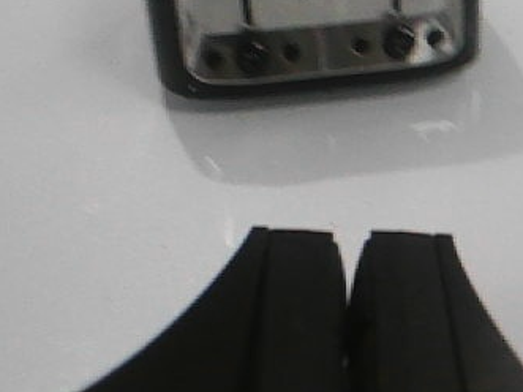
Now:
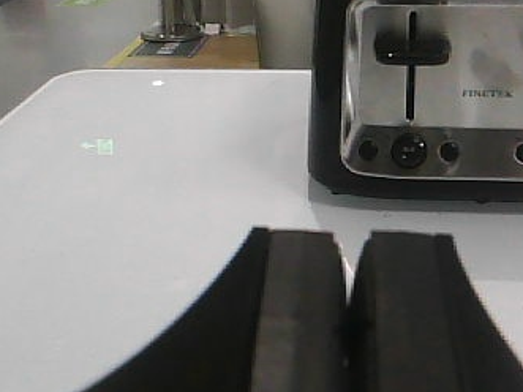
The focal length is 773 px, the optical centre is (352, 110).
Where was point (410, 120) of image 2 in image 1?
[248, 26]
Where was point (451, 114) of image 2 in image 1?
[287, 16]
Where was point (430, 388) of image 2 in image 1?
on the gripper
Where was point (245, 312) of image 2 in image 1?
on the gripper
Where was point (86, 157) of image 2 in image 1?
out of view
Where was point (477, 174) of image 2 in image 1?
[318, 68]
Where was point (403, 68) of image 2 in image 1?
out of view
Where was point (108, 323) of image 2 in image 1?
out of view
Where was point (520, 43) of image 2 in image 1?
out of view
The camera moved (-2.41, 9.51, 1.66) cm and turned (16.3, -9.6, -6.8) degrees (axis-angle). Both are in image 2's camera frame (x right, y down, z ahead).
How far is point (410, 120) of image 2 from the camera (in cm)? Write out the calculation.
Match in image 1: (248, 26)
Lens distortion: small
Corrected for the turn = (248, 26) rotated by (-16.3, 9.6, 6.8) degrees = (376, 243)
Disparity in y = 243 - 120 = 123 px
Pixels from centre = 243 - 110 = 133 px
Depth = (focal length * move down - pixels from centre * move ahead) / disparity = (773 * 9.51 - 133 * 1.66) / 123 = (7351.23 - 220.78) / 123 = 7130.45 / 123 = 58.0 cm
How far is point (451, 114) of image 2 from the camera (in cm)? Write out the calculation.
Match in image 1: (287, 16)
Lens distortion: small
Corrected for the turn = (287, 16) rotated by (-16.3, 9.6, 6.8) degrees = (416, 238)
Disparity in y = 238 - 114 = 124 px
Pixels from centre = 238 - 110 = 128 px
Depth = (focal length * move down - pixels from centre * move ahead) / disparity = (773 * 9.51 - 128 * 1.66) / 124 = (7351.23 - 212.48) / 124 = 7138.75 / 124 = 57.6 cm
